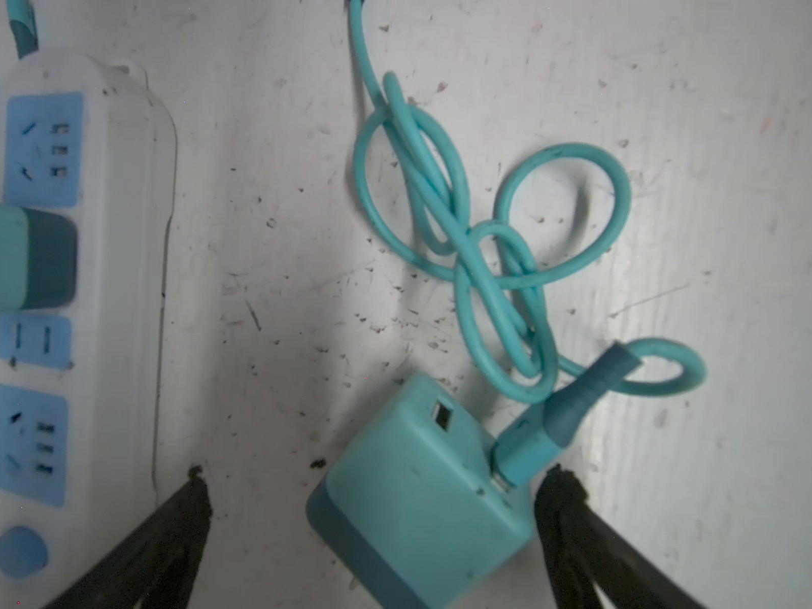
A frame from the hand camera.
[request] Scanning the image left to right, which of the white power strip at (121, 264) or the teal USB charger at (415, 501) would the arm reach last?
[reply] the teal USB charger
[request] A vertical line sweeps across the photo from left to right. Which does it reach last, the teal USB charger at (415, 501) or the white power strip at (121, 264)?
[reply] the teal USB charger
